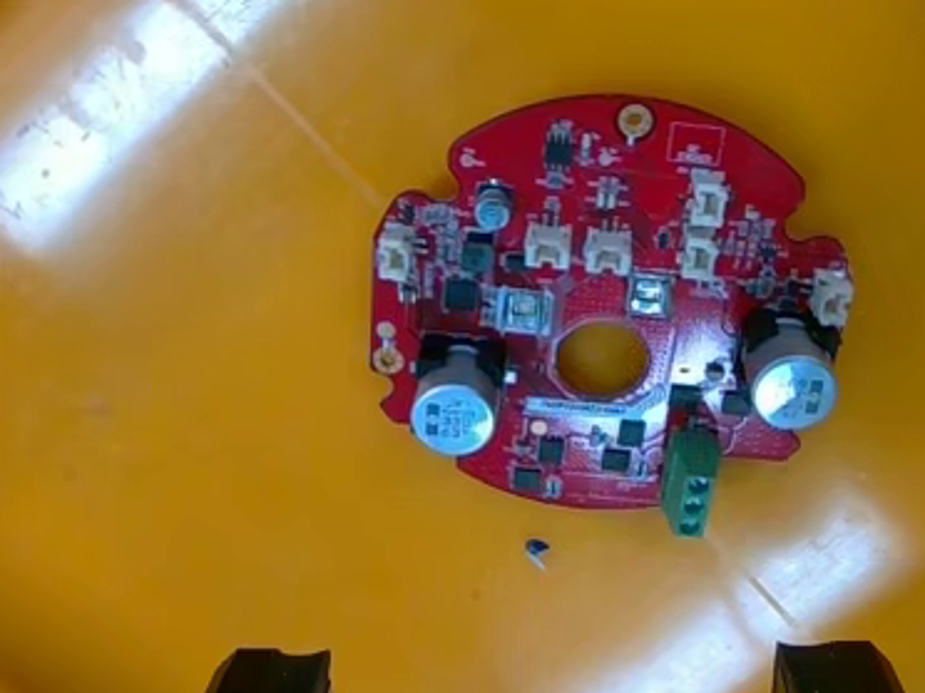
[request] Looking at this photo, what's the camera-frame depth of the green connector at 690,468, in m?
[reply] 0.190
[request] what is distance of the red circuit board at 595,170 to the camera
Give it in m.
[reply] 0.177
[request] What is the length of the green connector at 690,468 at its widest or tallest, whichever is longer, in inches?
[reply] 0.8
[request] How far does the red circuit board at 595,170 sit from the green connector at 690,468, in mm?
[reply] 62
